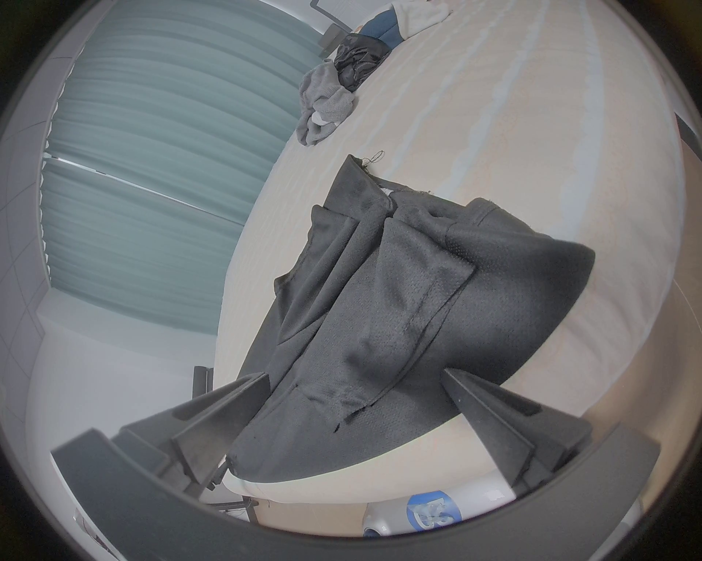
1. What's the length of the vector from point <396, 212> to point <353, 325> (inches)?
3
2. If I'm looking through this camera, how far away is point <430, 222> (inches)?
4
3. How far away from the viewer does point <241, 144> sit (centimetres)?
116
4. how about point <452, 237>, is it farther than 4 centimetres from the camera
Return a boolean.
True
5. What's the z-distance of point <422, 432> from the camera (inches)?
3
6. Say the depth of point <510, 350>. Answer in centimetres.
6
